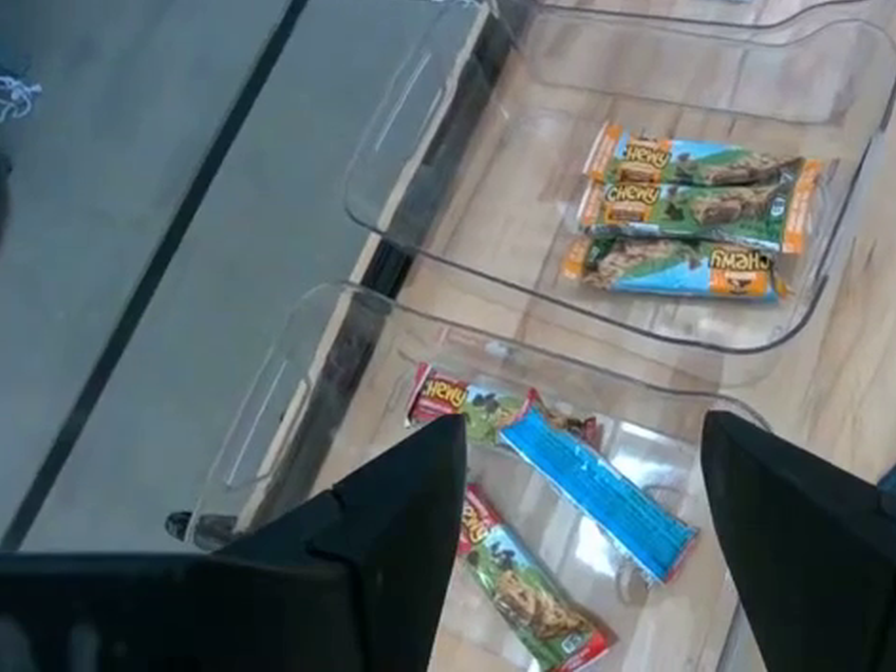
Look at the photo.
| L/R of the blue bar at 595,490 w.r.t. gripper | right |
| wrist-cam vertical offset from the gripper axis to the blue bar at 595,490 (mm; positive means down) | +129 |
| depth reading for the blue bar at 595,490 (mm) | 320 |
